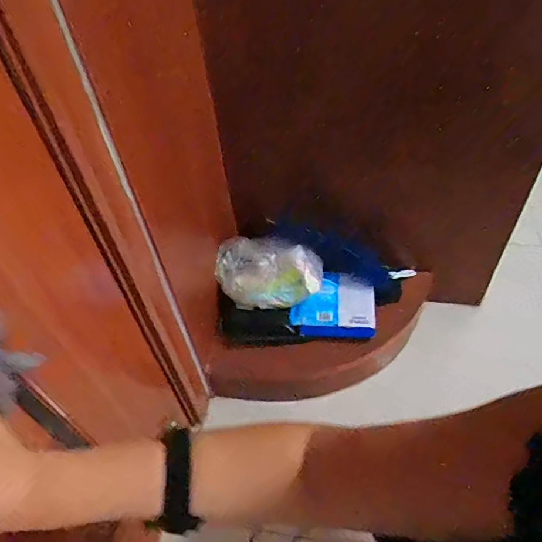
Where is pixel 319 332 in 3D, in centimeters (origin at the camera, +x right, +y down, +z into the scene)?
(10.0, 12.8, 91.0)

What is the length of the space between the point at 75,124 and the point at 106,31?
35.4cm

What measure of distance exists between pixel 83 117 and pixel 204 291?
491mm

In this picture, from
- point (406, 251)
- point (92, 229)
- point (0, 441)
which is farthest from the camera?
point (406, 251)

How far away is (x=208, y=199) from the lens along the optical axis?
875mm

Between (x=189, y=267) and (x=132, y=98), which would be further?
(x=189, y=267)

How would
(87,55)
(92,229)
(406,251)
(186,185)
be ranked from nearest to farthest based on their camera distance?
(92,229)
(87,55)
(186,185)
(406,251)

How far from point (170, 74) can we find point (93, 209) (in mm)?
358

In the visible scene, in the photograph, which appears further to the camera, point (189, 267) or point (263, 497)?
point (189, 267)

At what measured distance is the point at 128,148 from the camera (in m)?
0.809

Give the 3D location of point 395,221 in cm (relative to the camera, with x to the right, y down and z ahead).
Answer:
(24.6, -9.8, 87.5)

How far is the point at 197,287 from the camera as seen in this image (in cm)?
89.6

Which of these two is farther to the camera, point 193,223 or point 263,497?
point 193,223

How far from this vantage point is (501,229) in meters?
0.844

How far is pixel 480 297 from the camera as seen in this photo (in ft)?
3.347

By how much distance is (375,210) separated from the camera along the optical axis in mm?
867

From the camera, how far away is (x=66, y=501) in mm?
335

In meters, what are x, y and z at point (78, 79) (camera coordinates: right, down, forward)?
(-0.192, -0.191, 0.440)

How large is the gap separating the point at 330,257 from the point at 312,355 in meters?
0.217

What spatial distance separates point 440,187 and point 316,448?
20.52 inches

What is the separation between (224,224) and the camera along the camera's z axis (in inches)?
34.99

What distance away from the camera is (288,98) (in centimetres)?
68.1

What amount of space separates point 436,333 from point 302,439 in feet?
2.399
